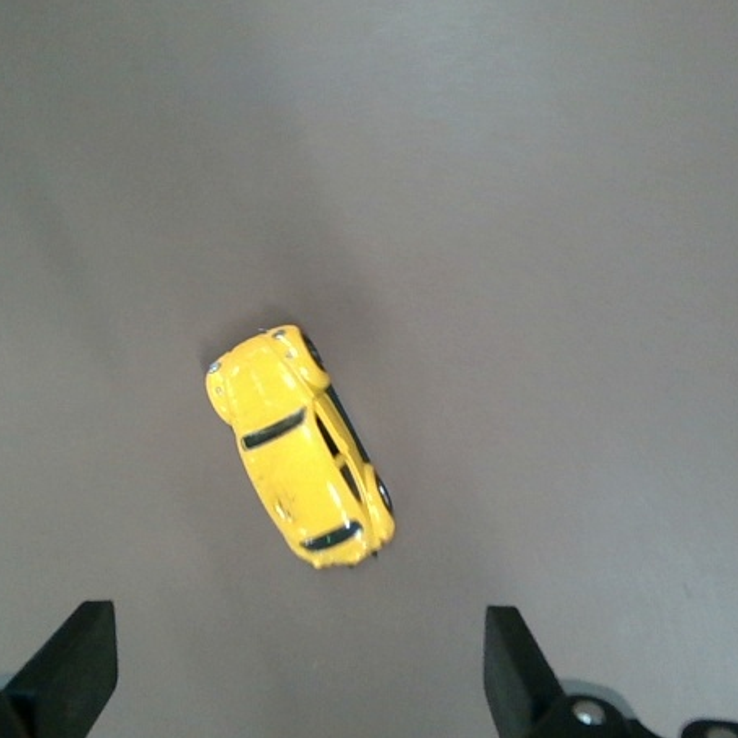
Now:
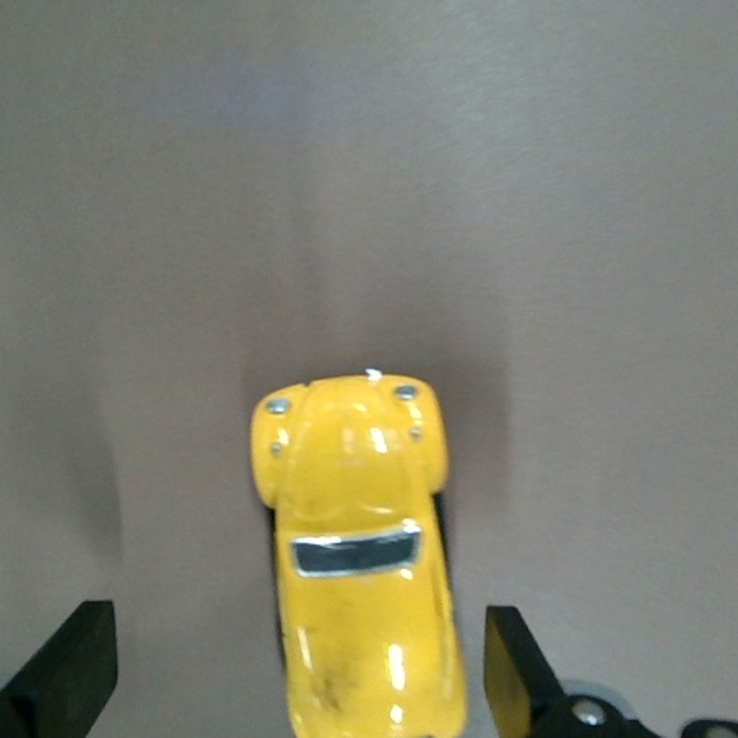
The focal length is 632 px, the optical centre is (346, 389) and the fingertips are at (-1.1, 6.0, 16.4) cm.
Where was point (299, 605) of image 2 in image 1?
[255, 469]
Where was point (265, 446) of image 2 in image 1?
[214, 390]
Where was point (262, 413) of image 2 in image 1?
[209, 374]
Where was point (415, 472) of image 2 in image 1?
[295, 377]
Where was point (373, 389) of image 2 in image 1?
[261, 339]
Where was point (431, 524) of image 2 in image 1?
[316, 403]
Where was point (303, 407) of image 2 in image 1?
[226, 363]
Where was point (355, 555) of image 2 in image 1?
[274, 432]
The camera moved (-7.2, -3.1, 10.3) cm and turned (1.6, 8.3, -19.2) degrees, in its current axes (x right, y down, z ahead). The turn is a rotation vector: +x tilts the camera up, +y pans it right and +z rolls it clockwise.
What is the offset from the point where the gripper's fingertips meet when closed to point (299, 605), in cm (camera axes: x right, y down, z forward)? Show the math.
Same point in image 1: (255, 469)
Lens distortion: small
With the camera's turn undone = (255, 469) rotated by (-1.6, -8.3, 19.2) degrees = (135, 438)
Parallax in y = 438 - 605 = -167 px
Pixels from centre = 438 - 389 = 49 px
Depth = (focal length × move down - pixels from centre × move ahead) / parallax = (632 × (-3.1) - 49 × 10.3) / (-167) = (-1959.2 - 504.7) / (-167) = -2463.9 / (-167) = 14.8 cm
Right of the camera = (x - centre x) × depth / focal length = (299 - 346) × 14.8 / 632 = -1.1 cm
Down from the camera = (y - centre y) × depth / focal length = (605 - 389) × 14.8 / 632 = 5.1 cm
Offset = (right, down, depth) - fingertips = (-1.1, 5.1, 14.8) - (-1.1, 6.0, 16.4) = (0.0, -0.9, -1.6) cm
Between the fingers? maybe
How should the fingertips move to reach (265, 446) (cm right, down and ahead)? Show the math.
Same point in image 1: (214, 390)
Lens distortion: small
With the camera's turn undone = (214, 390) rotated by (-1.6, -8.3, 19.2) degrees = (121, 347)
Parallax in x = 121 - 265 = -144 px
Pixels from centre = 121 - 346 = -225 px
Depth = (focal length × move right - pixels from centre × move ahead) / parallax = (632 × (-7.2) - (-225) × 10.3) / (-144) = (-4550.4 - (-2317.5)) / (-144) = -2232.9 / (-144) = 15.5 cm
Right of the camera = (x - centre x) × depth / focal length = (265 - 346) × 15.5 / 632 = -2.0 cm
Down from the camera = (y - centre y) × depth / focal length = (446 - 389) × 15.5 / 632 = 1.4 cm
Offset = (right, down, depth) - fingertips = (-2.0, 1.4, 15.5) - (-1.1, 6.0, 16.4) = (-0.9, -4.6, -0.9) cm
Between the fingers? no
